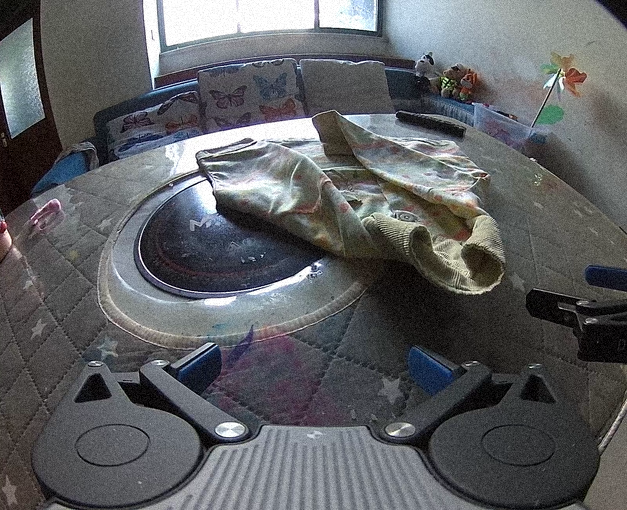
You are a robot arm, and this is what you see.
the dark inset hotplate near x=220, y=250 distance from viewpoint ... 255mm
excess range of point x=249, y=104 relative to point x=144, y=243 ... 1211mm
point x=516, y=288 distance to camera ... 211mm
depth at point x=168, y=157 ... 444mm
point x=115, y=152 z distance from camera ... 1260mm
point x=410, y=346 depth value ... 179mm
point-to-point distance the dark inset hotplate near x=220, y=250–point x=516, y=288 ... 267mm
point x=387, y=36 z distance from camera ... 2089mm
